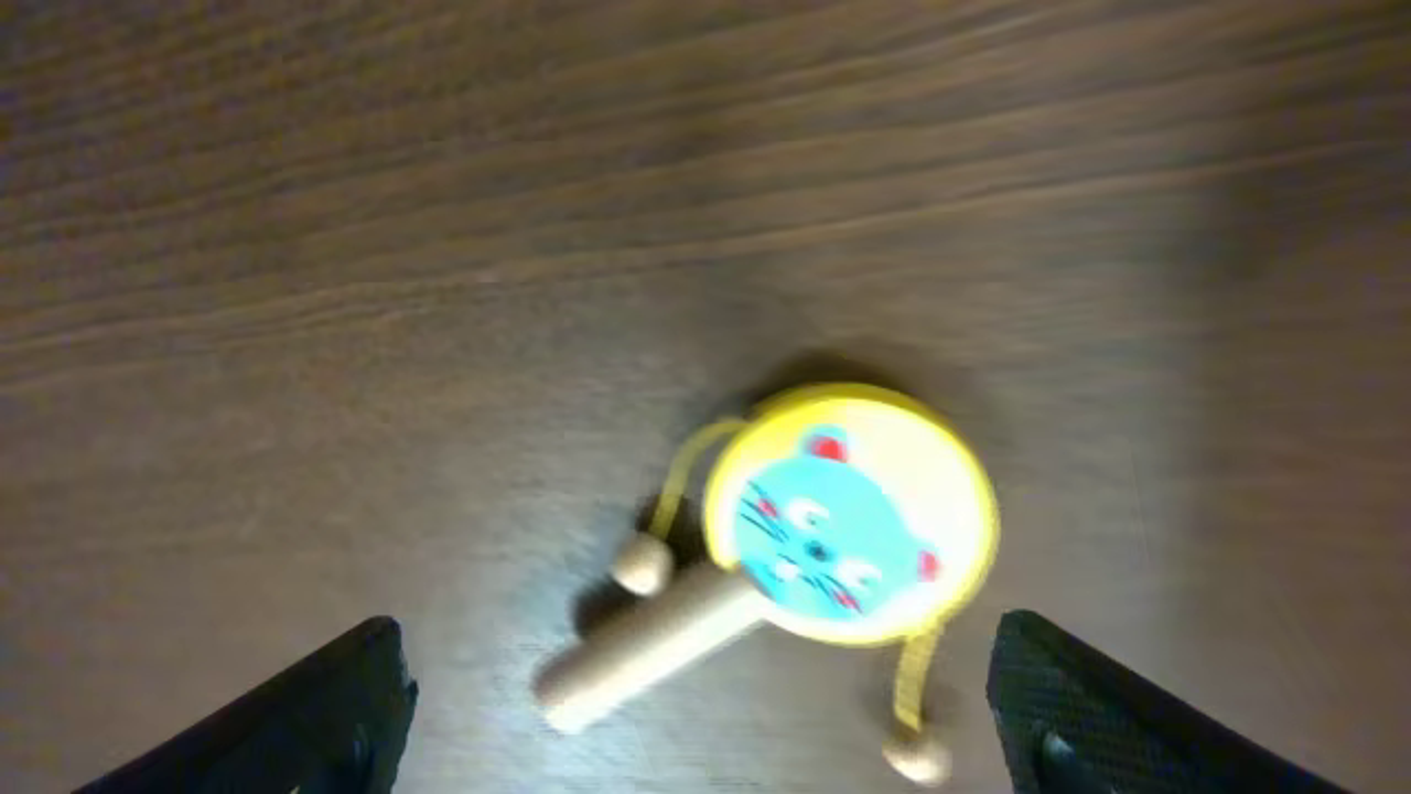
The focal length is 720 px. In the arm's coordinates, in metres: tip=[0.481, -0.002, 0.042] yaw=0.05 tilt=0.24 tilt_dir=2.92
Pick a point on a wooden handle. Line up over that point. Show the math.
Wooden handle: at (684, 625)
Spot straight below the gripper: (752, 504)
Error right in the image ≈ -0.011 m
Error up in the image ≈ -0.026 m
Image right, in the arm's axes = (cos(yaw), sin(yaw)) = (cos(0.05), sin(0.05)) = (0.999, 0.050)
Image up, in the arm's axes = (-sin(yaw), cos(yaw)) = (-0.050, 0.999)
Move = error right · image right + error up · image up = -0.011 · (0.999, 0.050) + (-0.026) · (-0.050, 0.999) = (-0.010, -0.027) m
Target = tip + move = (0.481, -0.002) + (-0.010, -0.027) = (0.471, -0.029) m
Distance to move = √((-0.010)² + (-0.027)²) = 0.029 m
Lined up before moving (within 0.02 m)? 0.029 ≥ 0.02, so no
